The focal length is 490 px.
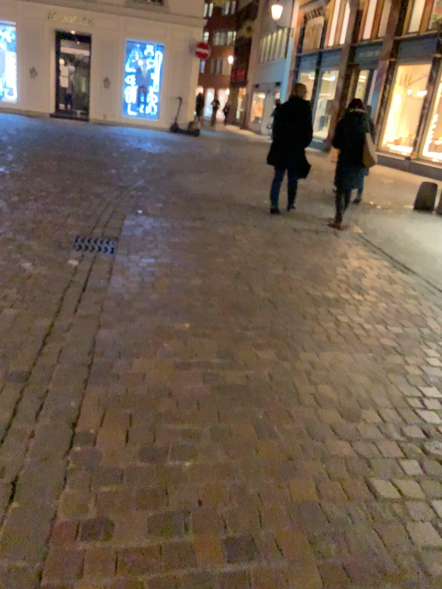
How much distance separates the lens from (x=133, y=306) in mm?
3221

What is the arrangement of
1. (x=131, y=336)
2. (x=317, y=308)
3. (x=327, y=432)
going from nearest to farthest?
1. (x=327, y=432)
2. (x=131, y=336)
3. (x=317, y=308)

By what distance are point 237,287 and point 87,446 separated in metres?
2.00

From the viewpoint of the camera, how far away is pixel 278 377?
2.56 metres

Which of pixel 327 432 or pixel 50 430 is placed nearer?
pixel 50 430

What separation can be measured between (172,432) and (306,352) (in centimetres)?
109

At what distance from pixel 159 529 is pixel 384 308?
2.63 metres

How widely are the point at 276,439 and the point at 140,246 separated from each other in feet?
9.01

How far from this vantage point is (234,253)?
14.8 ft

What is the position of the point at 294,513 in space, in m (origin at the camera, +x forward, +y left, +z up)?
(1.70, -0.26, -0.78)

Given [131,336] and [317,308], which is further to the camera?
[317,308]

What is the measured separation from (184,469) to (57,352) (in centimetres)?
108

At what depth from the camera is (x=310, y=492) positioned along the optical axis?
1795 millimetres

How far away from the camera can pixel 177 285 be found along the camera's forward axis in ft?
11.9

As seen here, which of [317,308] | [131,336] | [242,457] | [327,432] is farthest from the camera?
[317,308]

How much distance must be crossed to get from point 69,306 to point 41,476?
150 centimetres

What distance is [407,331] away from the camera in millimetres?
3340

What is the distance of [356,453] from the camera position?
2.05 metres

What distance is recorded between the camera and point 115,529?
158 centimetres

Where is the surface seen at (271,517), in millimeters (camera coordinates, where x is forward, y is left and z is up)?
(1668, -174, -779)

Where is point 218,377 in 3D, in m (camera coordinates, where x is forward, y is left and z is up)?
(2.50, 0.01, -0.45)

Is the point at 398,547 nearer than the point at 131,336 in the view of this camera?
Yes

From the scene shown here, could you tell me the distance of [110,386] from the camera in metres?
2.33
